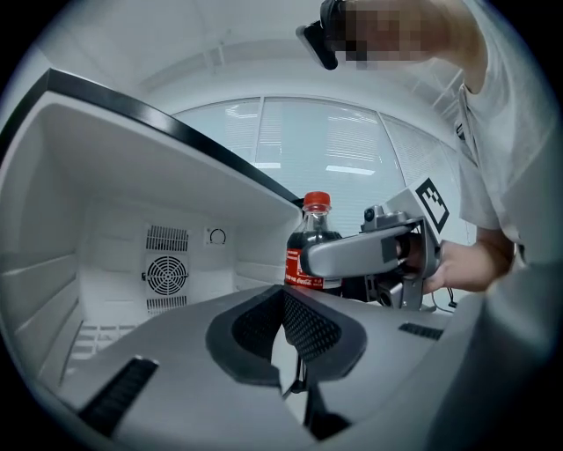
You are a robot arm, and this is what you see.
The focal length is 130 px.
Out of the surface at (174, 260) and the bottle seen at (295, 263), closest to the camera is the bottle seen at (295, 263).
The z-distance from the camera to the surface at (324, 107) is 0.852 m.
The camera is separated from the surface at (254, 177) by 0.163 m.
